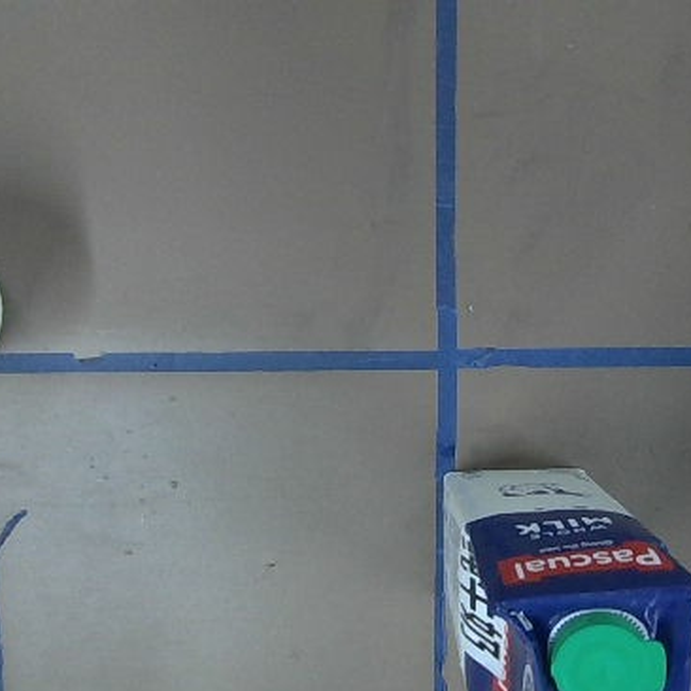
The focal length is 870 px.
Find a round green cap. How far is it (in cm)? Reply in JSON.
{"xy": [608, 665], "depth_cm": 27.8}
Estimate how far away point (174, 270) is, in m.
0.442
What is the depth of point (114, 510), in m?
0.465
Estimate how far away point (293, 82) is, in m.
0.426
